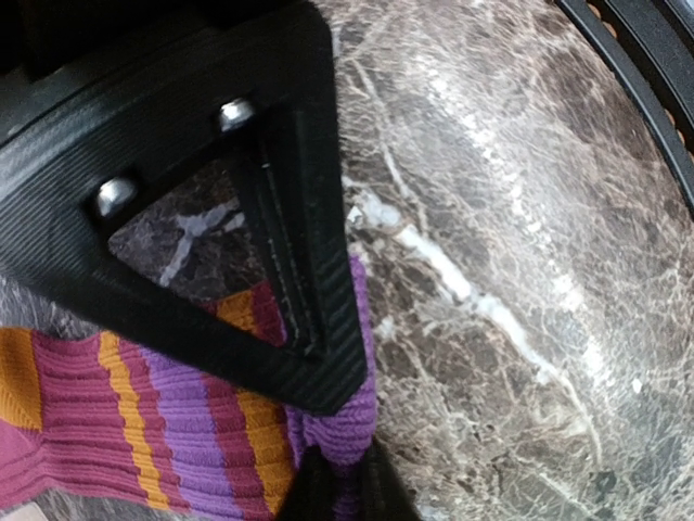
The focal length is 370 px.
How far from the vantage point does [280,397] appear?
0.222ft

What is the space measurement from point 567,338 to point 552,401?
0.018 m

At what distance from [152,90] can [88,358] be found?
0.367 ft

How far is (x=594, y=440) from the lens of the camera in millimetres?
83

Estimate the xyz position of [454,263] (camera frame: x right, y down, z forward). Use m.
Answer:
(0.030, 0.000, 0.092)

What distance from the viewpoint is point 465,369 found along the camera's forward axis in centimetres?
9.1

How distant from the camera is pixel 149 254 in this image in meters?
0.111

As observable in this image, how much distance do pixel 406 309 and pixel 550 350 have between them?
0.041 metres

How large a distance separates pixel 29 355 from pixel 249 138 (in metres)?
0.135

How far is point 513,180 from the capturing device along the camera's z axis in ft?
0.290

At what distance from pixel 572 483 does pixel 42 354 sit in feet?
0.643

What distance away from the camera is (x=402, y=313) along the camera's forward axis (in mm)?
95

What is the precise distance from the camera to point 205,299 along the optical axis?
0.106m

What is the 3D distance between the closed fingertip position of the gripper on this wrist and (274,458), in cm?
2.0

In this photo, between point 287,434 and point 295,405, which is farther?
point 287,434

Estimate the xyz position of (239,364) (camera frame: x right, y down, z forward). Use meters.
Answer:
(-0.017, 0.017, 0.060)

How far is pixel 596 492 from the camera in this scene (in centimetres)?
8.2

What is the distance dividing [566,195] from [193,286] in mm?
110

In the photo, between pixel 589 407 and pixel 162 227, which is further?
pixel 162 227

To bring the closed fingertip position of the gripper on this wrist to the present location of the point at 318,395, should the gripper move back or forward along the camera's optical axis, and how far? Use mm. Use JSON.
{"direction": "back", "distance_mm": 19}

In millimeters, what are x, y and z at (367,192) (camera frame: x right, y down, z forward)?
(8, -18, 96)

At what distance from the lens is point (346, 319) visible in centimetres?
7.6

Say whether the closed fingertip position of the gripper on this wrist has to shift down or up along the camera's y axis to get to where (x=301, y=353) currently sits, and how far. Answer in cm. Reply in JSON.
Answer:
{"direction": "up", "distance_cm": 3.4}

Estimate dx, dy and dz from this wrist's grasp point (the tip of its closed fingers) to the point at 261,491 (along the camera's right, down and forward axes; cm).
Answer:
(-2.5, 1.4, 0.2)
